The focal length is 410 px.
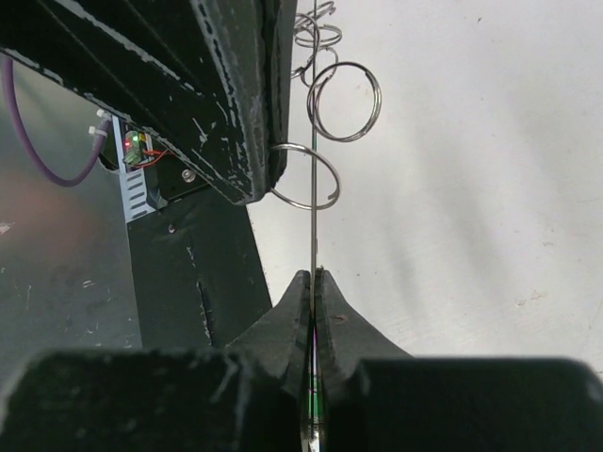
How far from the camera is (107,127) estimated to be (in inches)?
18.46

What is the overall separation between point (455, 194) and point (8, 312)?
0.454 meters

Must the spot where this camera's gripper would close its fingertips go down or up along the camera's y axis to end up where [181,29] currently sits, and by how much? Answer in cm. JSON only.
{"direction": "up", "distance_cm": 5.1}

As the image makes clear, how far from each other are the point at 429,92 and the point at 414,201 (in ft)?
0.359

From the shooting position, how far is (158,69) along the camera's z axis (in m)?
0.079

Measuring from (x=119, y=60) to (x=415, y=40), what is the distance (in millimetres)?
380

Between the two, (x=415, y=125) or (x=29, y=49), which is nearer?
(x=29, y=49)

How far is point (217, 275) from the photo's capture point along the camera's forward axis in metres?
0.375

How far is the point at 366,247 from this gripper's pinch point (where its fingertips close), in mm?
204

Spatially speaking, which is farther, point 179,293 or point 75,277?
point 75,277

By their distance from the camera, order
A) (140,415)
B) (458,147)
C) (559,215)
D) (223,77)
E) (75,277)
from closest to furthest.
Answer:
(140,415) → (223,77) → (559,215) → (458,147) → (75,277)

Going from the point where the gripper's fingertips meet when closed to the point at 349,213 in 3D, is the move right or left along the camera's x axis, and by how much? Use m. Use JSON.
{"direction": "right", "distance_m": 0.038}

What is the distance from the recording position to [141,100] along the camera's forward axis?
9.1cm

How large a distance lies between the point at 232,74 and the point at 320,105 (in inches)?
13.69

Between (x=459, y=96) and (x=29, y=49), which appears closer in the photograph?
(x=29, y=49)

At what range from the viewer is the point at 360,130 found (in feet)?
1.189

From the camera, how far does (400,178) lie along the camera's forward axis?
357 mm

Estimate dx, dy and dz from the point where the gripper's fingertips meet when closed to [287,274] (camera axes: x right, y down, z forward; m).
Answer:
(-0.016, 0.023, 0.208)

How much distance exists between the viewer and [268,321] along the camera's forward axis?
96mm

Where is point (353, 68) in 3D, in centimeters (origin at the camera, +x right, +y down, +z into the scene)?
(5.3, -15.8, 40.5)

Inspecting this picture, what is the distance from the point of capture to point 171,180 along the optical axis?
0.415m

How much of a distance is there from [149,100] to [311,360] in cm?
6.4

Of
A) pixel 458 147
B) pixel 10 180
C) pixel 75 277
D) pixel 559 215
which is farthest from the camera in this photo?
pixel 10 180

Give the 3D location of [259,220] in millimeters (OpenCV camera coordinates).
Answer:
(-39, -5, 381)

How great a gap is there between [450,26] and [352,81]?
0.109m

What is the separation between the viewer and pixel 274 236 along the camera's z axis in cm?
37.2

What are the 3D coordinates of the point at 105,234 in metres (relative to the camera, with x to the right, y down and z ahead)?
(-0.200, 0.008, 0.422)
